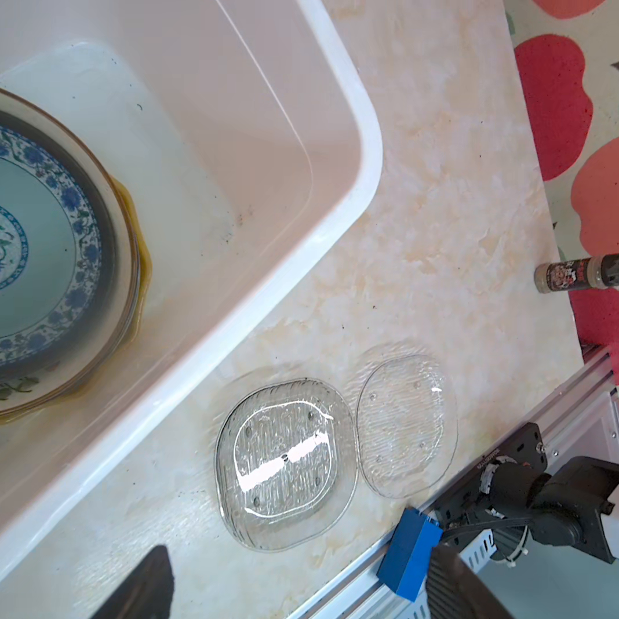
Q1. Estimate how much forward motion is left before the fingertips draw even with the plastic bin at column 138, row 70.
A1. Around 31.4 cm to go.

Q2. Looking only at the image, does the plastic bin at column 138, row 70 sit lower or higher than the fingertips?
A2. The plastic bin at column 138, row 70 is higher in the image.

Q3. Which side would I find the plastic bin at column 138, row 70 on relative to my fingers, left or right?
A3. Left, I think.

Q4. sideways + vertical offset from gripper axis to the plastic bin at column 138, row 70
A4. Shift 13.4 cm left and 12.9 cm up.

